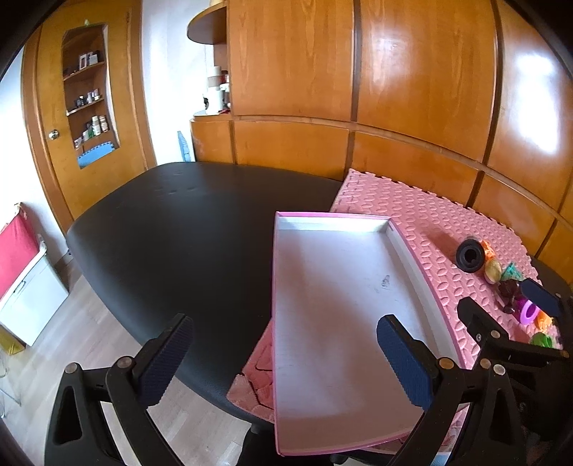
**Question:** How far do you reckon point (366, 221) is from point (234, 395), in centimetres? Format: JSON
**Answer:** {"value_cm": 30.3}

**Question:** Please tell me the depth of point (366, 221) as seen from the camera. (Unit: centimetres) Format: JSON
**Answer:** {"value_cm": 33.5}

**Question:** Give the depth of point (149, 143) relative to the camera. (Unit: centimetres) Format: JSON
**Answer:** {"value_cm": 146.4}

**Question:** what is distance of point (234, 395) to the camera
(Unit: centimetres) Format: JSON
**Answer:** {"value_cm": 16.6}

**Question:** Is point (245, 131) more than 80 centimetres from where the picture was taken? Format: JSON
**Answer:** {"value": false}

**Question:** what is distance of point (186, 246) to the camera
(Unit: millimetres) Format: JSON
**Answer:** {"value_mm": 371}

